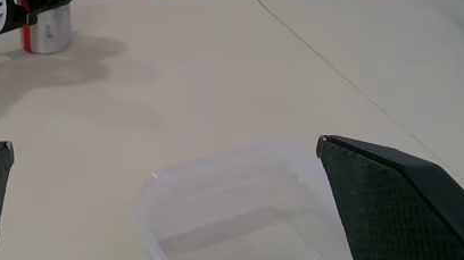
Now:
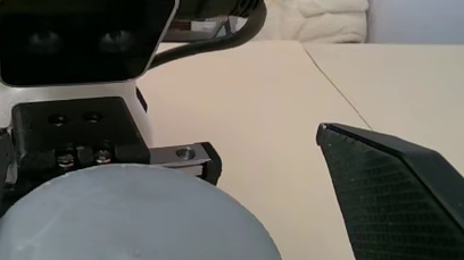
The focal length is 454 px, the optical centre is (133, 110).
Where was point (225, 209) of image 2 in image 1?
moved
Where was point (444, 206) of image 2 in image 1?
on the gripper
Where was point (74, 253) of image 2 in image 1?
moved
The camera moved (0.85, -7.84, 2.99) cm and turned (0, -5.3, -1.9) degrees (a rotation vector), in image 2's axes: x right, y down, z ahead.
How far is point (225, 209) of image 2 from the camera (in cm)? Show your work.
In image 1: it moved, so can't triangulate
Depth ≈ 8.3 cm
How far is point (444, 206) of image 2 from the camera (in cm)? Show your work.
In image 1: it moves with the camera, so can't triangulate
Depth ≈ 6.4 cm
